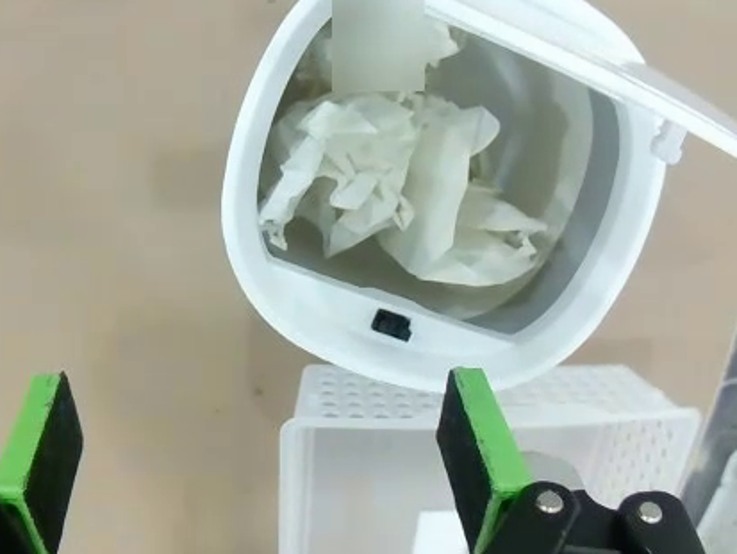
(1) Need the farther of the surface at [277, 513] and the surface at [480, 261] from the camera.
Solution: The surface at [277, 513]
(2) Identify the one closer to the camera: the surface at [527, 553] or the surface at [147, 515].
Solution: The surface at [527, 553]
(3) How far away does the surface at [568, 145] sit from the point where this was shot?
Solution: 23.5 cm
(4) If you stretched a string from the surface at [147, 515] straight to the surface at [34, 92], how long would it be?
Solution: 26.5 cm
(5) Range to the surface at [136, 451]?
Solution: 36.4 cm
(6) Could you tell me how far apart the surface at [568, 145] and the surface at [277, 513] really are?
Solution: 28.1 cm
